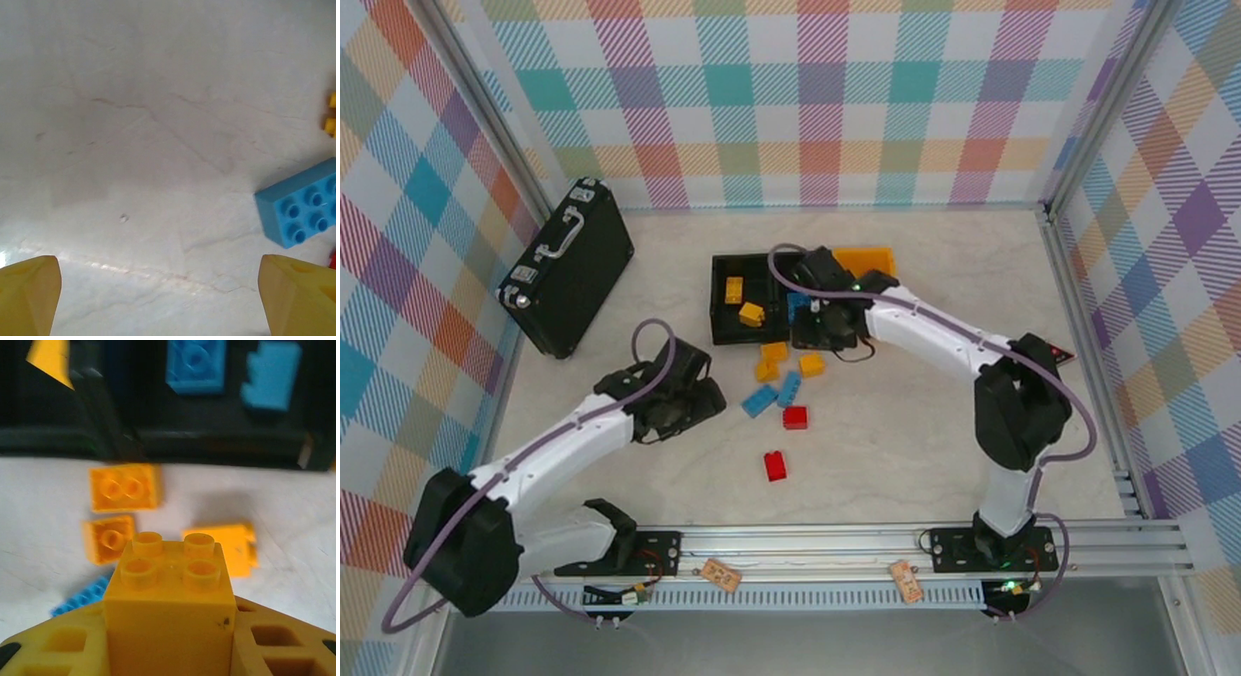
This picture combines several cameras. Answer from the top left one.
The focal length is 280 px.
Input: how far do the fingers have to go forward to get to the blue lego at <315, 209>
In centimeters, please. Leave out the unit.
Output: 6.8
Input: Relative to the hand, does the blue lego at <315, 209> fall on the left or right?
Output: right
